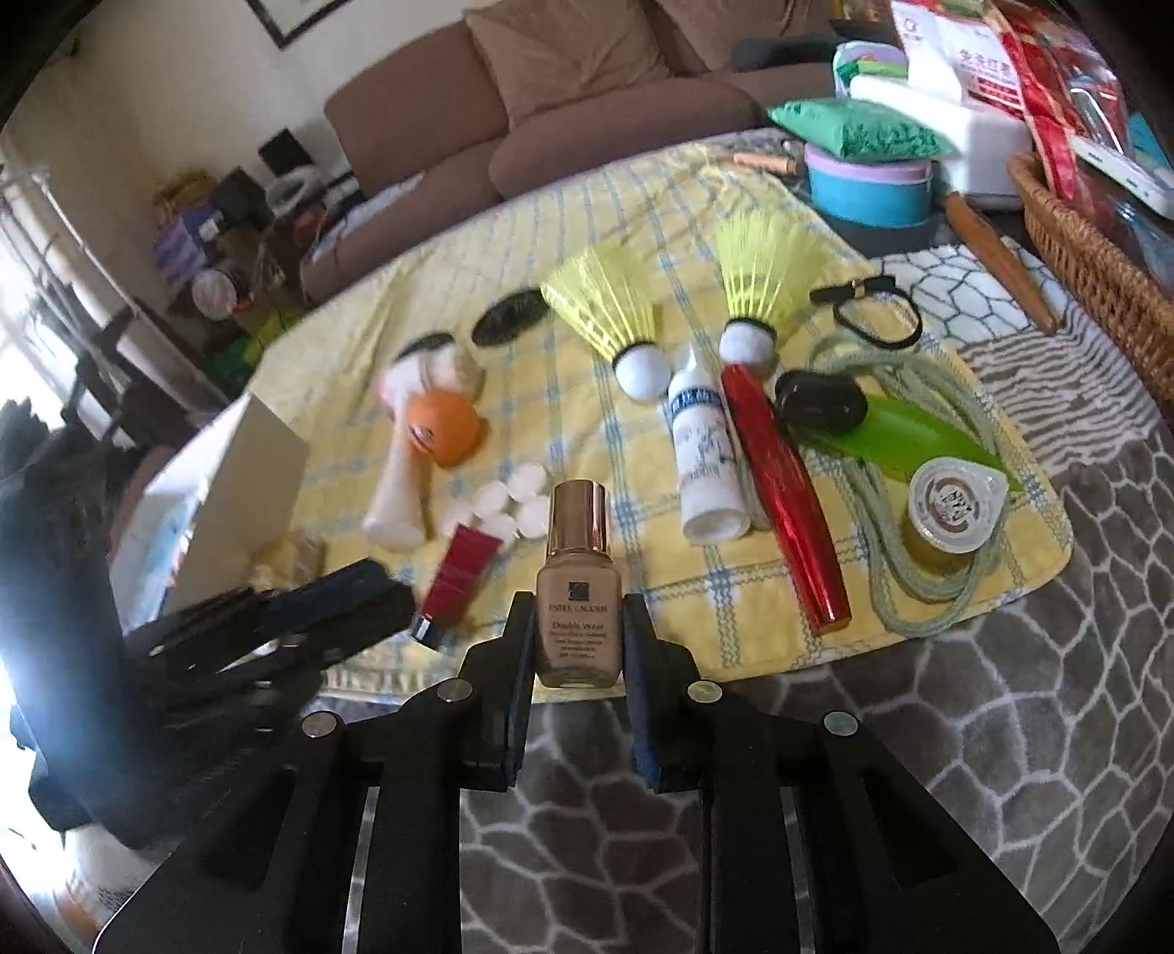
- Which is it for the foundation bottle at 580,591 to reach the orange ball at 446,428: farther from the camera, or closer to it?
- Farther.
- Starting from the foundation bottle at 580,591, which way in the image do you go to reach the yellow cloth at 552,402: up or down?
- Up.
- Would the robot find the foundation bottle at 580,591 too wide for its fingers, which open to 10 mm? Reply YES or NO.
- YES.
- i want the yellow cloth at 552,402 where the orange ball at 446,428 is. how far left/right, up/down and forward/back in camera terms?
- Left: 53 mm, down: 16 mm and back: 20 mm.
